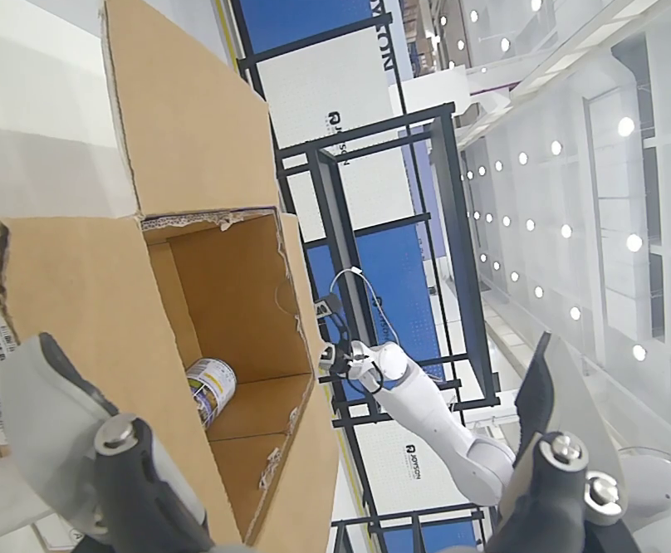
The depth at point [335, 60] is 303cm.
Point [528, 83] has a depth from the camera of 503cm.
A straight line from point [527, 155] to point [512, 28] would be 168cm long.
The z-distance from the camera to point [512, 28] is 528cm.
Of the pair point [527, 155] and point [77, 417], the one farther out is point [527, 155].
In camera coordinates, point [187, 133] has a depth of 27cm.
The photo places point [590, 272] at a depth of 512cm.
